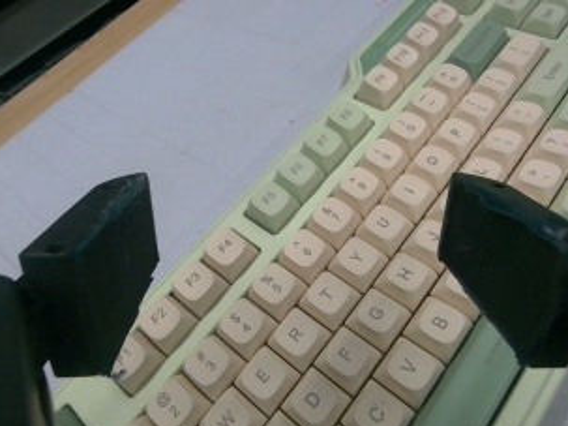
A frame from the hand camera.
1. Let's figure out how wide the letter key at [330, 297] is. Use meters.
0.017 m.
